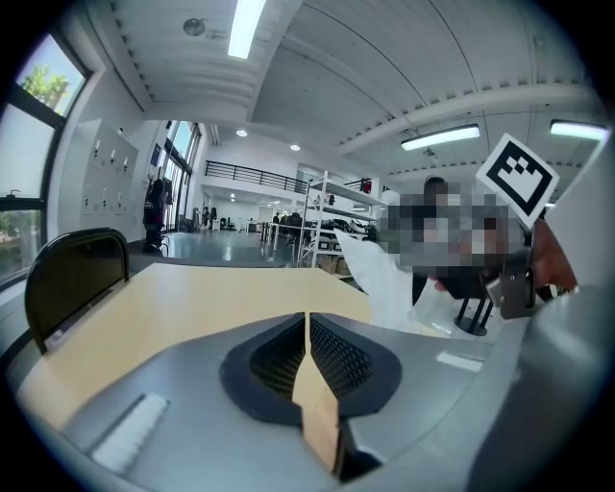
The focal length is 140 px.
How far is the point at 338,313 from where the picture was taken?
444 millimetres

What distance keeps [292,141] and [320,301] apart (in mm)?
2833

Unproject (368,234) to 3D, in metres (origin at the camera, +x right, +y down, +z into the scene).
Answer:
(1.158, -0.185, 2.604)

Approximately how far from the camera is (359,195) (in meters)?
2.69

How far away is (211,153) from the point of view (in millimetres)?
4042

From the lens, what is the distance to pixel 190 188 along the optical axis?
401.7 cm

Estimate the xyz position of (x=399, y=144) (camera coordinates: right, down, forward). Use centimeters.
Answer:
(173.8, -189.2, 214.0)

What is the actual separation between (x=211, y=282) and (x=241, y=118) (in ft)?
8.44

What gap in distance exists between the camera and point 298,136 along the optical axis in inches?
90.91

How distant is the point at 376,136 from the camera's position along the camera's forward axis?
75.99 inches

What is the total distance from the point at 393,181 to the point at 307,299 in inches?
171.35

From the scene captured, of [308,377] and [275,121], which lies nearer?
[308,377]

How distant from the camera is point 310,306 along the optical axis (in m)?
0.48

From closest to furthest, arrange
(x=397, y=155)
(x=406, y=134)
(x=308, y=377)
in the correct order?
(x=308, y=377) < (x=406, y=134) < (x=397, y=155)

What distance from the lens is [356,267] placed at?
198 mm

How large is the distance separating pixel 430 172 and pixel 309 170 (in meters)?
3.81

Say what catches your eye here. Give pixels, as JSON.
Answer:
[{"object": "tissue", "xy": [382, 279]}]

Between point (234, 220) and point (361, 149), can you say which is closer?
point (361, 149)
